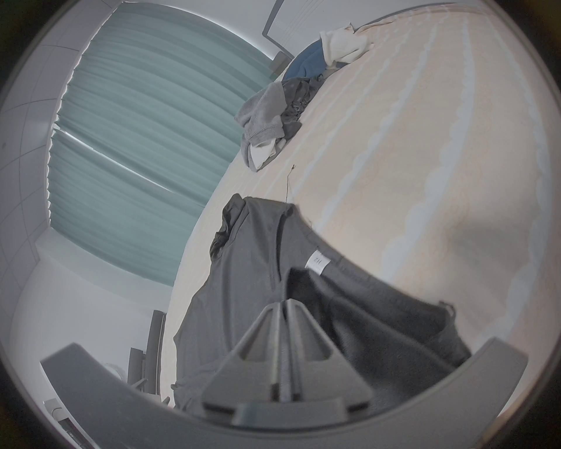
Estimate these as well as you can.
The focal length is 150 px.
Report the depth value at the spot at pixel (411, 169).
Roughly 3.5 in.

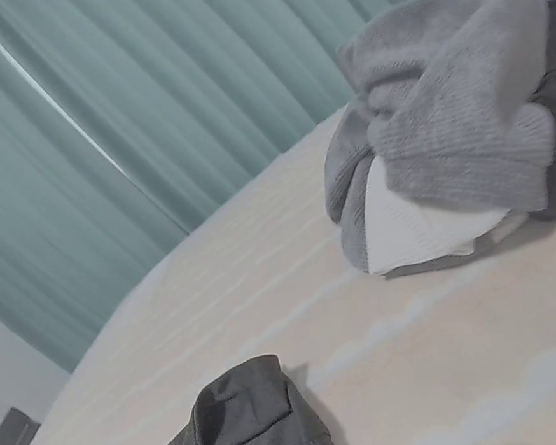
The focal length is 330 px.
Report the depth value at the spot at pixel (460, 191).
Roughly 5.6 in.

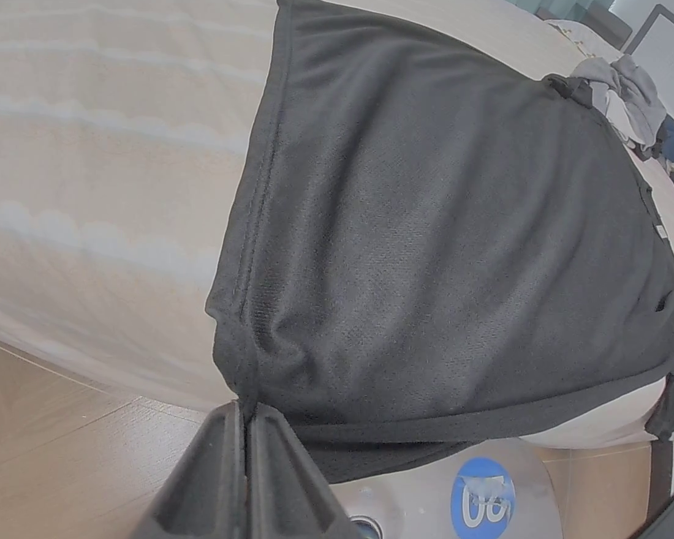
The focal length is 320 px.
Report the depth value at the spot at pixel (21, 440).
Roughly 11.8 in.

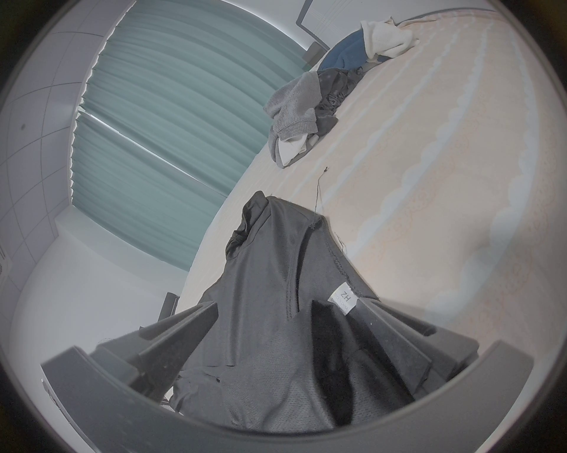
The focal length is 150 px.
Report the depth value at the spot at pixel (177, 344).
Roughly 2.0 in.

